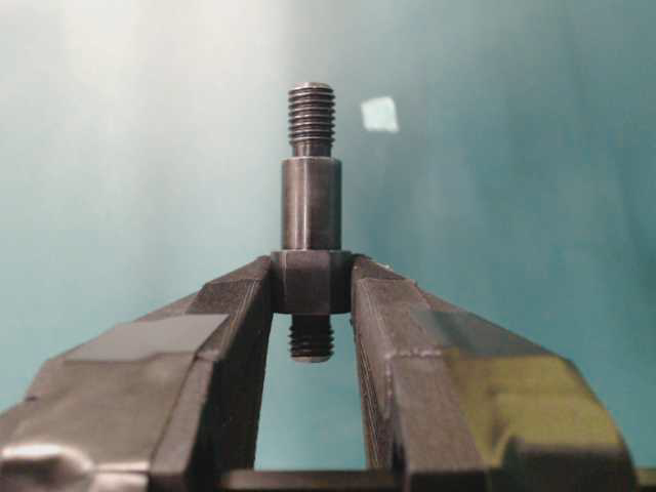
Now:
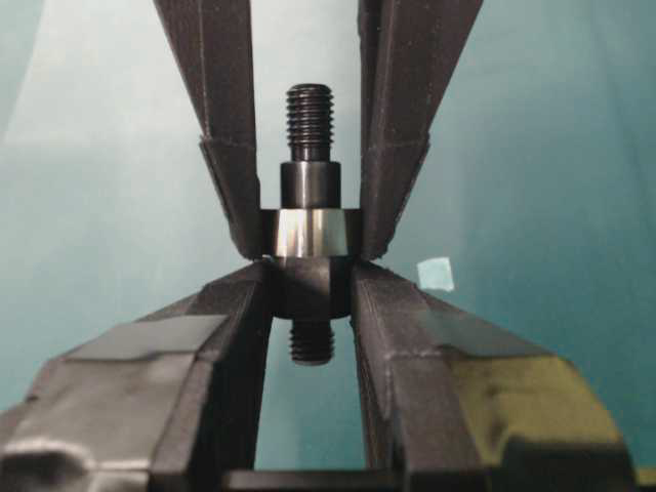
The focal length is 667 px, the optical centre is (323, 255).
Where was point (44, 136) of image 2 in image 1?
out of view
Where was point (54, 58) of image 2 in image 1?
out of view
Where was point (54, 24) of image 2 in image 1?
out of view
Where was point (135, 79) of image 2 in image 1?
out of view
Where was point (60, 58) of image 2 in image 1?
out of view
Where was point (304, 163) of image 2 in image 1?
moved
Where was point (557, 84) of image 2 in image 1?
out of view
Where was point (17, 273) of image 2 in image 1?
out of view
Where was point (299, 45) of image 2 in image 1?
out of view
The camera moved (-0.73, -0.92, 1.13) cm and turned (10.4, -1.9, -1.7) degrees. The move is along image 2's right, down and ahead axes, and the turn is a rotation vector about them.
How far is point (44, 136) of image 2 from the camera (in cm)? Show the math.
Same point in image 1: out of view, so can't triangulate
Estimated depth ≈ 29.0 cm
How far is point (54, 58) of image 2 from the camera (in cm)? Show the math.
Same point in image 1: out of view, so can't triangulate
Estimated depth ≈ 30.8 cm
